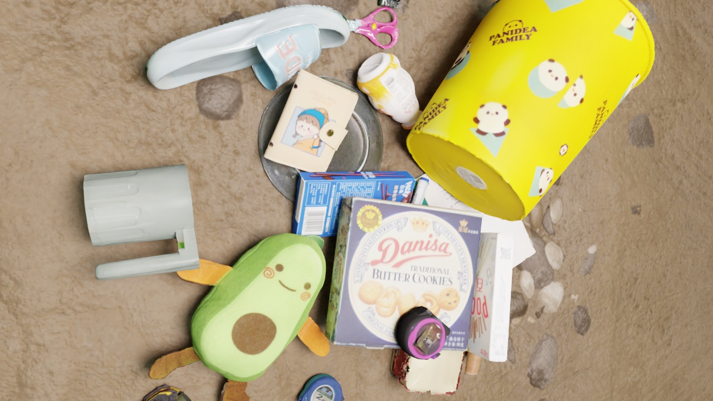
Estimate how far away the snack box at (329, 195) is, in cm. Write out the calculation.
Edges: (294, 203), (410, 201)
Real size ~ 15.3 cm
Size in pixels = sqrt((410 - 294)**2 + (203 - 201)**2) = 116 px
Focal length ~ 510 px
Distance from the camera = focal length * real size / size in pixels = 510 * 15.3 / 116 = 67.3 cm
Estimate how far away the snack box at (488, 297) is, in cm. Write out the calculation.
Edges: (496, 232), (487, 360)
Real size ~ 16.6 cm
Size in pixels = sqrt((496 - 487)**2 + (360 - 232)**2) = 128 px
Distance from the camera = focal length * real size / size in pixels = 510 * 16.6 / 128 = 66.1 cm
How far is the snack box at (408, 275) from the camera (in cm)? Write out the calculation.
Edges: (410, 203), (392, 348)
Real size ~ 18.5 cm
Size in pixels = sqrt((410 - 392)**2 + (348 - 203)**2) = 146 px
Distance from the camera = focal length * real size / size in pixels = 510 * 18.5 / 146 = 64.6 cm
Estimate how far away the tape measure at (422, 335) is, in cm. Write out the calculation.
Edges: (400, 316), (440, 352)
Real size ~ 6.4 cm
Size in pixels = sqrt((440 - 400)**2 + (352 - 316)**2) = 54 px
Distance from the camera = focal length * real size / size in pixels = 510 * 6.4 / 54 = 60.4 cm
